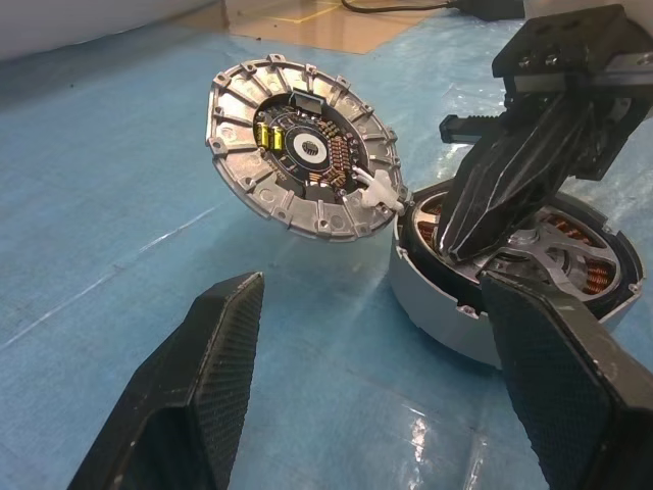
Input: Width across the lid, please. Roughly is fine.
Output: Around 89 mm, I'd say.
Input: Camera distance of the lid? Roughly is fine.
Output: Close to 171 mm.
